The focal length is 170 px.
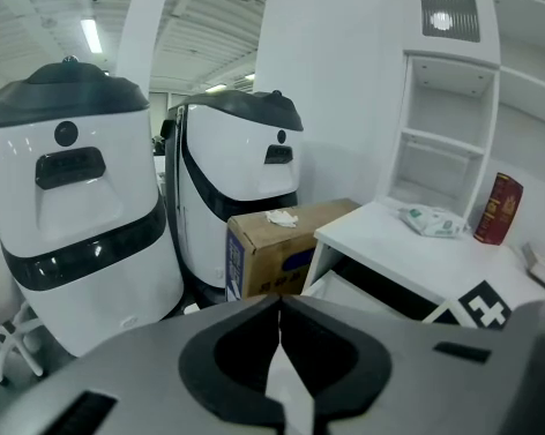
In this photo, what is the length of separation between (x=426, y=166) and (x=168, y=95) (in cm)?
687.8

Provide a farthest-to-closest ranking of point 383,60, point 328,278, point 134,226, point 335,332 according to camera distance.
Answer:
point 383,60 → point 134,226 → point 328,278 → point 335,332

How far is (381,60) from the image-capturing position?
0.55 m

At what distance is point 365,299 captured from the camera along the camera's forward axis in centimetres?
33.6

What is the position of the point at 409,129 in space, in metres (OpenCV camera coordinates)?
(0.426, -0.270, 0.417)

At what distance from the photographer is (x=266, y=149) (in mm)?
626

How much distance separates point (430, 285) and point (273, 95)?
731 mm

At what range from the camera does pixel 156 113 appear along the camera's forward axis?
15.089 ft

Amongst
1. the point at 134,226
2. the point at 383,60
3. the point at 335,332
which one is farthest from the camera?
the point at 383,60

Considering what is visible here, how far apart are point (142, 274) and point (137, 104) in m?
0.51

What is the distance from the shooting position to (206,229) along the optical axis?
26.63 inches

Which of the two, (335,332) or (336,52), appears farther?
(336,52)

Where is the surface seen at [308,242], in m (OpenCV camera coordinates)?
(0.104, 0.073, 0.490)

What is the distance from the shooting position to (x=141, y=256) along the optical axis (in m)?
0.48

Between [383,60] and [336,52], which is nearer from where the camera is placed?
[383,60]

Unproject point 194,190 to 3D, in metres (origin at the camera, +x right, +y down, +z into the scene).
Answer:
(-0.308, -0.103, 0.653)

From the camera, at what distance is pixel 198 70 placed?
11.097 feet

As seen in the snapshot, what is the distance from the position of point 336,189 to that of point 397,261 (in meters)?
0.73

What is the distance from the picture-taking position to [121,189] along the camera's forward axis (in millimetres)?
380

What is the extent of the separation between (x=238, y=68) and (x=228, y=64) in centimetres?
26.8

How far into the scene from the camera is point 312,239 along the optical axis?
49.4 cm

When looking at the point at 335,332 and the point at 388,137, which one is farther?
the point at 388,137

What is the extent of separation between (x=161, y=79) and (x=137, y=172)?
553.4cm
